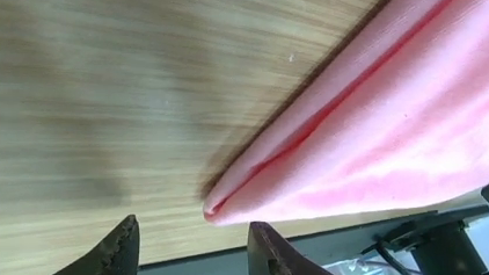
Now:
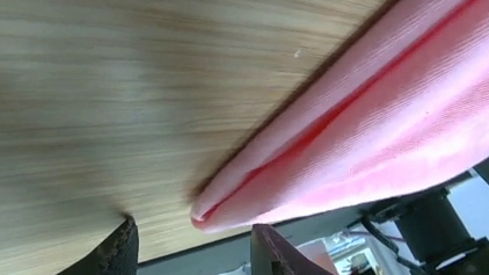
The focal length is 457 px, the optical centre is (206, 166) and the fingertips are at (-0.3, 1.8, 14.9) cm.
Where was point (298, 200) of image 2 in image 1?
[299, 197]
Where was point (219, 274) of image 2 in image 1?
out of view
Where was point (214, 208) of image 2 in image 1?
[224, 201]
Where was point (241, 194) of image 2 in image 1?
[247, 188]
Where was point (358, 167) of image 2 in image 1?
[351, 167]
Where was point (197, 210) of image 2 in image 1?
[208, 203]
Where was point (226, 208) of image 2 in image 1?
[234, 203]
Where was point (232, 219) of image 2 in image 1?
[239, 215]
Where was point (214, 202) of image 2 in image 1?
[224, 195]
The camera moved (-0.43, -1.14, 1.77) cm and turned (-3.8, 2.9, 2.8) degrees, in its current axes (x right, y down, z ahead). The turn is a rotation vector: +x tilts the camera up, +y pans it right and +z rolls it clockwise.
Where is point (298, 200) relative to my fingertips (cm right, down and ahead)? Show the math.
In image 1: (299, 197)
Lens distortion: small
Corrected for the turn = (299, 197) rotated by (3.8, -2.9, -2.8) degrees = (276, 163)
Disparity in y = 163 - 200 = -37 px
Pixels from centre = 163 - 166 = -3 px
Depth = (focal length * move down - pixels from centre * move ahead) / disparity = (457 * (-1.14) - (-3) * 1.77) / (-37) = (-520.98 - (-5.31)) / (-37) = -515.67 / (-37) = 13.9 cm
Right of the camera = (x - centre x) * depth / focal length = (298 - 206) * 13.9 / 457 = 2.8 cm
Down from the camera = (y - centre y) * depth / focal length = (200 - 166) * 13.9 / 457 = 1.0 cm
From the fingertips = (right, down, depth) - fingertips = (2.8, 1.0, 13.9) - (-0.3, 1.8, 14.9) = (3.1, -0.8, -1.0) cm
If I closed now, would that point be between the fingertips? maybe
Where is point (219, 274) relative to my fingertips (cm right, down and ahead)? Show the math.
In image 1: out of view, so can't triangulate
Depth by eye ≈ 37.4 cm
Right of the camera = (x - centre x) * depth / focal length = (219 - 206) * 37.4 / 457 = 1.1 cm
Down from the camera = (y - centre y) * depth / focal length = (274 - 166) * 37.4 / 457 = 8.8 cm
From the fingertips = (right, down, depth) - fingertips = (1.1, 8.8, 37.4) - (-0.3, 1.8, 14.9) = (1.4, 7.0, 22.5) cm
If I closed now, would that point be between the fingertips? no
